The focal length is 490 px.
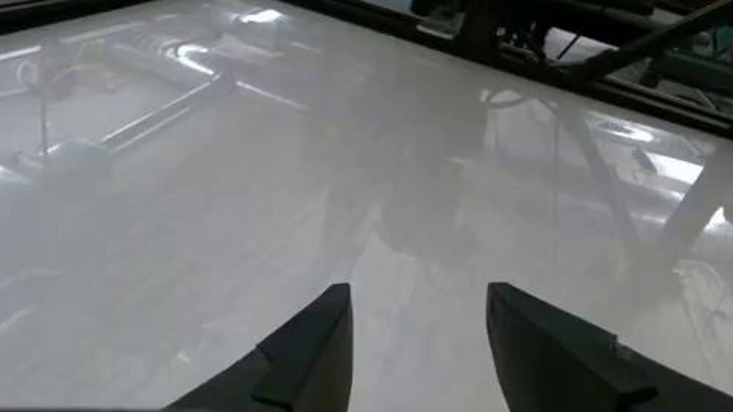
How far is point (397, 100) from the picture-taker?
496 mm

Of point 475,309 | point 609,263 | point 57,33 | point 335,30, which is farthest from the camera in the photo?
point 335,30

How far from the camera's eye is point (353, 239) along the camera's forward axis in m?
0.298

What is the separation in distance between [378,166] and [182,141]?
14.4 cm

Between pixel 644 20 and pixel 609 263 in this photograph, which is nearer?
pixel 609 263

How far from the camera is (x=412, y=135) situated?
437mm

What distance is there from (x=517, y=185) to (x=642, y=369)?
35.2 cm

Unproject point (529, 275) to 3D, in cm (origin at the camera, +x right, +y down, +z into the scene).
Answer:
(10.4, 4.4, 30.5)

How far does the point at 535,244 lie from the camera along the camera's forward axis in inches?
13.19

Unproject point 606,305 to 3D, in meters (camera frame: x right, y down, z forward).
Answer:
(0.150, 0.062, 0.295)

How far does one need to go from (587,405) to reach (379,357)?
173 millimetres

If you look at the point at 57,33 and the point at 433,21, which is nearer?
the point at 57,33

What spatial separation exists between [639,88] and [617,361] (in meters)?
0.720

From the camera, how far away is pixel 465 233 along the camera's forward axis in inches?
12.91

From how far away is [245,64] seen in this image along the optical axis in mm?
483

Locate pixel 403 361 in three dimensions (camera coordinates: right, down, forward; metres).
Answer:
(0.018, 0.075, 0.229)

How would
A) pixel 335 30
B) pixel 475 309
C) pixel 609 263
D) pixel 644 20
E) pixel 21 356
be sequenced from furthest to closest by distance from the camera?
pixel 644 20 > pixel 335 30 > pixel 609 263 > pixel 475 309 > pixel 21 356

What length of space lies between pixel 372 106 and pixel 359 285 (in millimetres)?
246

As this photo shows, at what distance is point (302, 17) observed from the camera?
25.88 inches

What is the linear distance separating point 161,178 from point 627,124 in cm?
54.6

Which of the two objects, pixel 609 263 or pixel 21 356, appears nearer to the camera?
pixel 21 356

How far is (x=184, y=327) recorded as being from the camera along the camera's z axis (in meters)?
0.222

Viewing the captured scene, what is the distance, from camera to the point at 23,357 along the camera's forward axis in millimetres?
194
